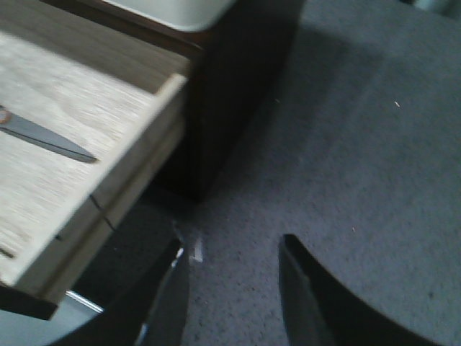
> For the next grasp on the scissors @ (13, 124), shift left or shift right? Reply in plain English.
I'm going with left.
> How much more forward travel do the fingers need to be level with the scissors? Reply in plain English.
160 mm ahead.
